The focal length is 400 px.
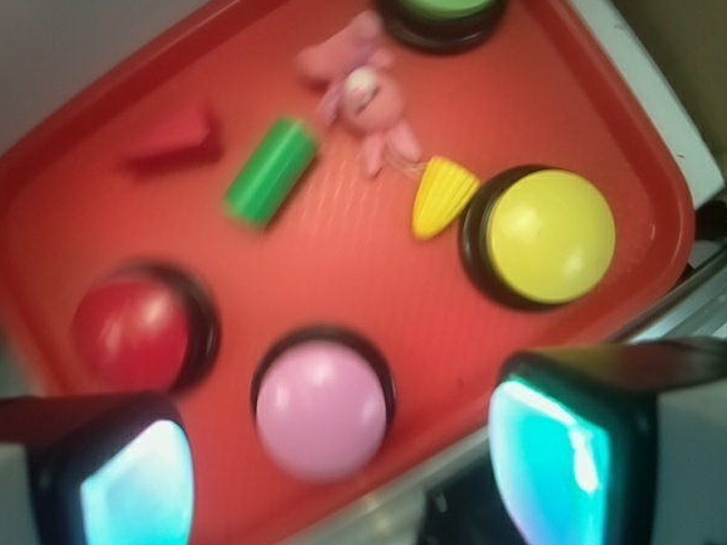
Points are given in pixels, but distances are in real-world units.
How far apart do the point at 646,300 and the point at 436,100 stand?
176mm

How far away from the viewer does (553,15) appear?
0.24 metres

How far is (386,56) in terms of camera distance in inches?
8.51

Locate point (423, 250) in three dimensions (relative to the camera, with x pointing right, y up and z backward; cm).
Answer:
(3.6, 1.3, -24.6)

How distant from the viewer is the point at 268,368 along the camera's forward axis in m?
0.22

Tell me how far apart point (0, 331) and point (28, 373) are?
3.8cm

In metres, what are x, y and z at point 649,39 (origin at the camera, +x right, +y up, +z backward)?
(0.196, 0.158, -0.258)

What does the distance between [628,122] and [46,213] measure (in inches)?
14.72

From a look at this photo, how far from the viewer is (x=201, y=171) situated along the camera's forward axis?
0.806 ft

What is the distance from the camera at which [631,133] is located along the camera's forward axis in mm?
242

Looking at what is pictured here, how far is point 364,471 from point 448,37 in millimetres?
263

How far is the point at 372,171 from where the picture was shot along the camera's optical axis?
0.24 meters

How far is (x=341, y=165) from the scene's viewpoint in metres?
0.25

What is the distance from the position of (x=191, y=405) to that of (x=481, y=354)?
0.18 metres

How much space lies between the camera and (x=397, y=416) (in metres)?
0.24

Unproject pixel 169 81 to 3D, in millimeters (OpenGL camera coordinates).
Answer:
(-125, 124, -247)

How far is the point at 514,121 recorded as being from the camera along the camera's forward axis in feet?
0.82

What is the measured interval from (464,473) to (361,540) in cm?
7.6
